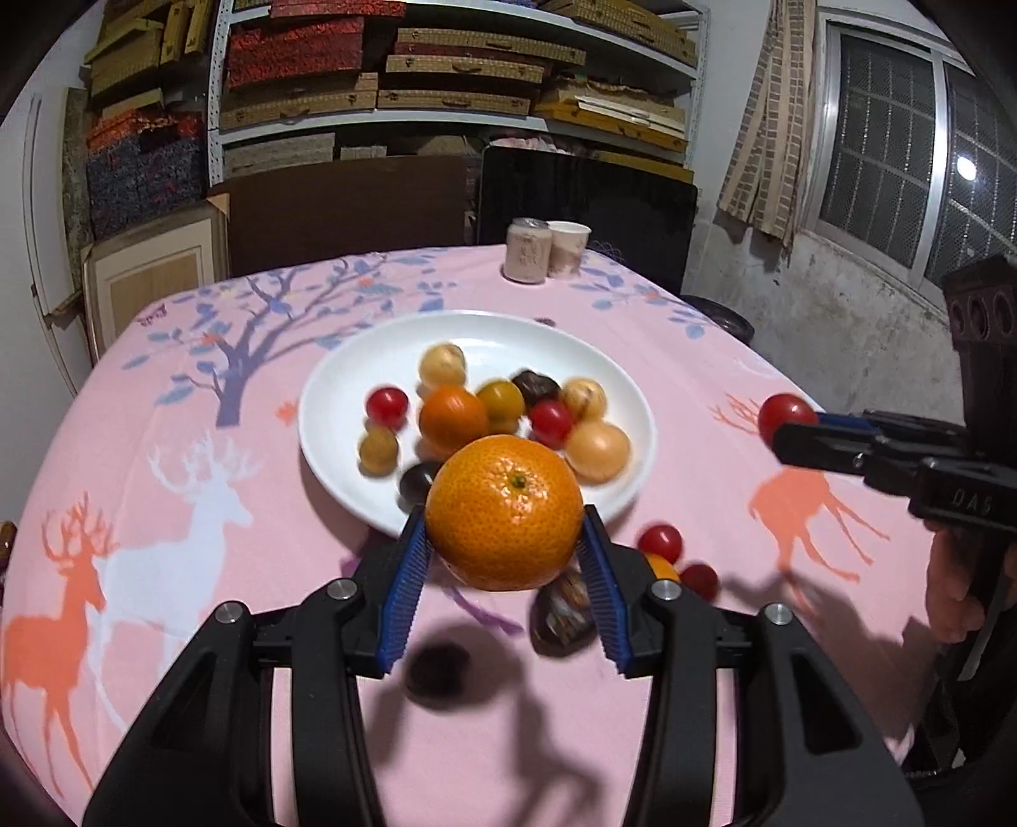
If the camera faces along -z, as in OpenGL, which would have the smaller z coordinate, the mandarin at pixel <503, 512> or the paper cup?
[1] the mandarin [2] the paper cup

[2]

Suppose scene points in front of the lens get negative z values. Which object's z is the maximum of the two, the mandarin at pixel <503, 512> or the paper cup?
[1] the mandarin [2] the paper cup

[1]

